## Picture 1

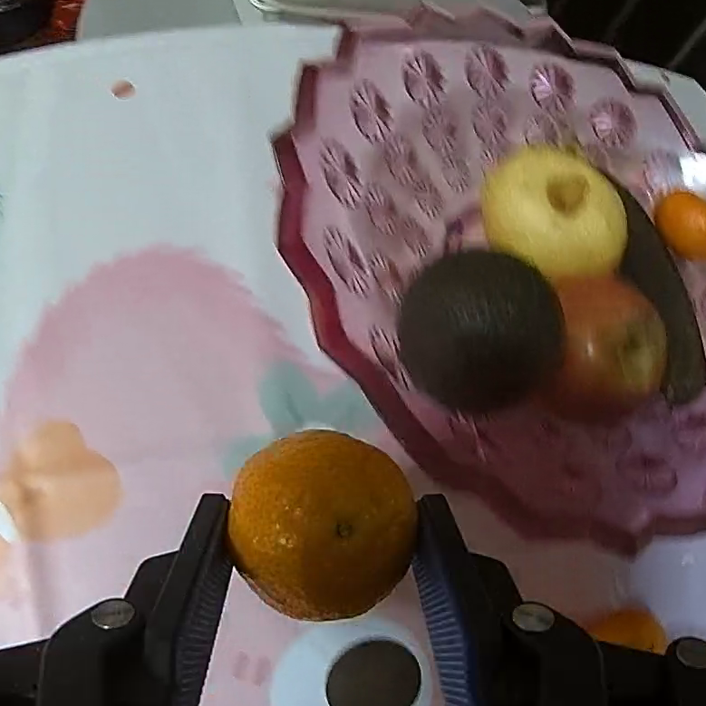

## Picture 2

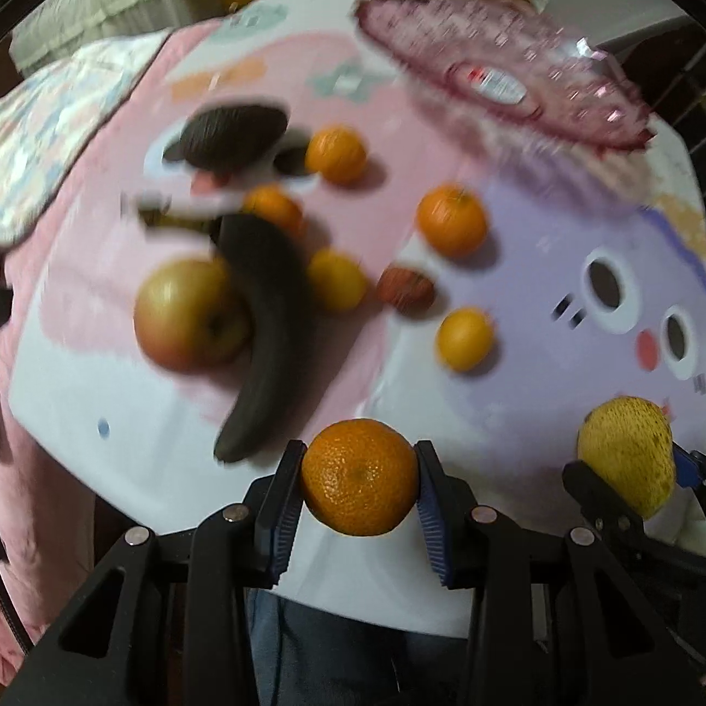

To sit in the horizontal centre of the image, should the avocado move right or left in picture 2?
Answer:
right
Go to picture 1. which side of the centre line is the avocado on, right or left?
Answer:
right
